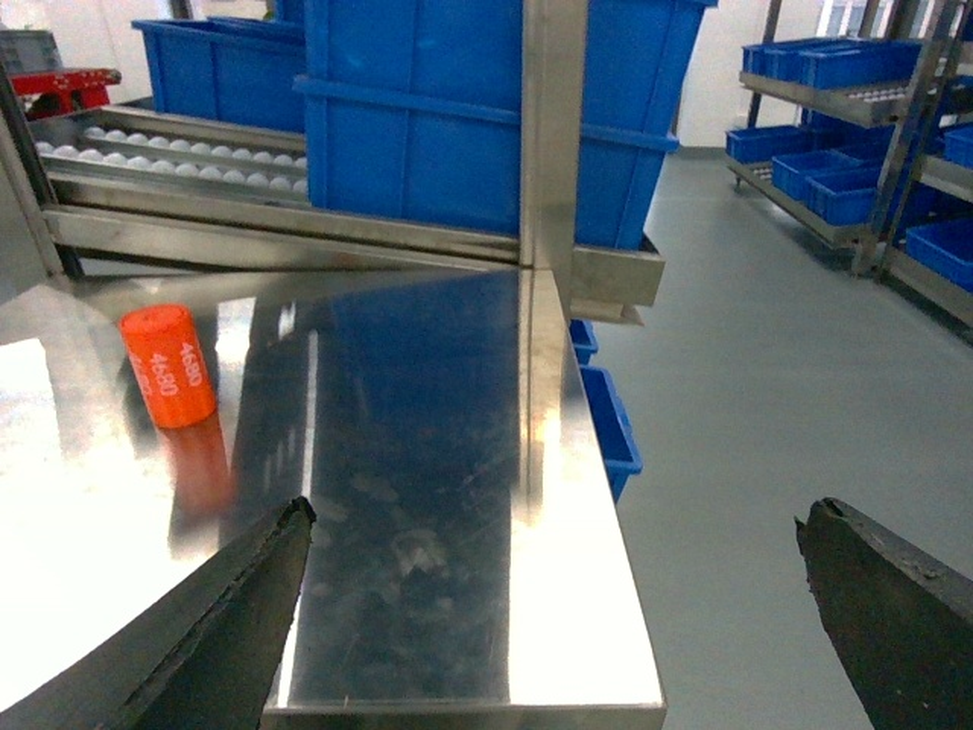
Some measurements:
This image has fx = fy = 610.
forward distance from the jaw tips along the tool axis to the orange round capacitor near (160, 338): 298 mm.
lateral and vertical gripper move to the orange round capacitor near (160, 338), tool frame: 249 mm to the left; 116 mm down.
